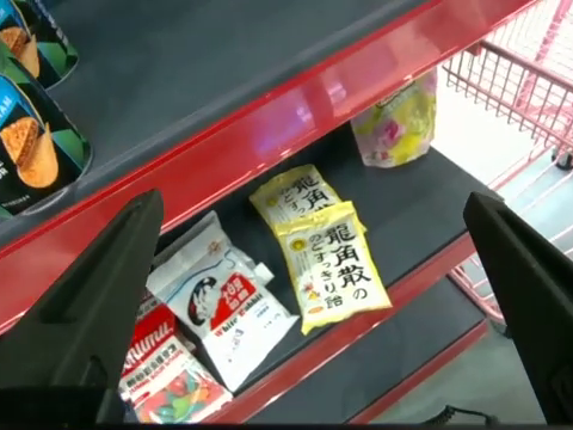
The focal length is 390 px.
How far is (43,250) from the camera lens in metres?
0.220

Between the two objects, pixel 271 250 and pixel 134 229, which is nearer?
pixel 134 229

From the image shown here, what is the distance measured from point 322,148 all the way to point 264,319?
0.340 m

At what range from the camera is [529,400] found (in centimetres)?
89.6

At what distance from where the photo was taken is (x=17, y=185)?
8.07 inches

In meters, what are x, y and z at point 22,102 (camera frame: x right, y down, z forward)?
(-0.129, -0.055, 0.194)

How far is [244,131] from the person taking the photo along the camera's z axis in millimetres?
241

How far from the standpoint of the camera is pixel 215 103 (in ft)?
0.762

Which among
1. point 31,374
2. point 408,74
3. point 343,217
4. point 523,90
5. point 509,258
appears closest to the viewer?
point 31,374

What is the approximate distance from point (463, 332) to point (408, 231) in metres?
0.411

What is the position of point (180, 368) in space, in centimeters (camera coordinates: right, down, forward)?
(-14.8, 21.5, 54.9)

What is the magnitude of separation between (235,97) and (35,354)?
189 mm

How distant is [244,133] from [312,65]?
2.34 inches

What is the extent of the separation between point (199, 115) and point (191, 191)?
46mm

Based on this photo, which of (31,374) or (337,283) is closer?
(31,374)

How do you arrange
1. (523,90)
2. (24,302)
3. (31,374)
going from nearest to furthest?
(31,374), (24,302), (523,90)

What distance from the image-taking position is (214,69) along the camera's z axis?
0.831 feet

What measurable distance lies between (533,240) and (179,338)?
541mm

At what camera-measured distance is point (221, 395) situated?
0.539 m

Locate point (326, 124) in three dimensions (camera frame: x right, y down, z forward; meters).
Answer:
(0.026, -0.059, 0.259)

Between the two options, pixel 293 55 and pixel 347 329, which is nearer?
pixel 293 55

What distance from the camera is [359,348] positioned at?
91.3 cm

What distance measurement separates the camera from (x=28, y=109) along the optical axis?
19.6cm
